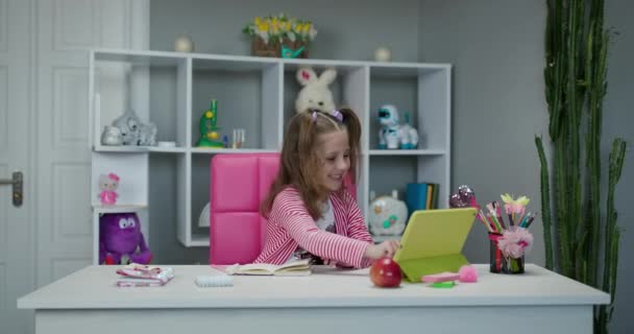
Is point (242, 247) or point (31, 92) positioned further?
point (31, 92)

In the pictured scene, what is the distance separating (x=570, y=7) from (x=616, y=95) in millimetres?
364

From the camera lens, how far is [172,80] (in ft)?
12.1

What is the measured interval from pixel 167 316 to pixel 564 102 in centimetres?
177

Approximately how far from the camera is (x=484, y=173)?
3.33 metres

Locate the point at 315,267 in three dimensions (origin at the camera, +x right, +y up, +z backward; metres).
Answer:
(0.00, -0.26, -1.90)

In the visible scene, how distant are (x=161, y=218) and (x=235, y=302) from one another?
94.2 inches

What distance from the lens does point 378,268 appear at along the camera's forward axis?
5.05ft

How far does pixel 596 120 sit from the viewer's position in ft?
8.22

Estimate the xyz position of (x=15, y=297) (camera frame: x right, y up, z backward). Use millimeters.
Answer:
(-1452, -629, -3570)

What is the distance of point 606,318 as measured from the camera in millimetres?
2475

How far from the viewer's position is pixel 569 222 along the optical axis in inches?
101

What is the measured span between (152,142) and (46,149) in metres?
0.60

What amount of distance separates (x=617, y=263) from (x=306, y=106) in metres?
1.63

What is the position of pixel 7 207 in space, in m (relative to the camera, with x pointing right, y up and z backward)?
(-1.49, -0.19, -3.58)

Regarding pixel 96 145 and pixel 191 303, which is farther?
pixel 96 145

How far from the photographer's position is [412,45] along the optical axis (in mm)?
4047

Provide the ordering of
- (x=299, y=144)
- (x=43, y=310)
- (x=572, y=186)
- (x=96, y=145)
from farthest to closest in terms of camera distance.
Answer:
(x=96, y=145)
(x=572, y=186)
(x=299, y=144)
(x=43, y=310)

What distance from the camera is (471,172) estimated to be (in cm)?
347

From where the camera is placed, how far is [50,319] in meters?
1.39

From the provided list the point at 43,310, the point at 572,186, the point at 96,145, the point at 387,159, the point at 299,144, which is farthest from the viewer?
the point at 387,159

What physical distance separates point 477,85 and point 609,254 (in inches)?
47.4

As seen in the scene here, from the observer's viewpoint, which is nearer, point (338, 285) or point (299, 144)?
point (338, 285)
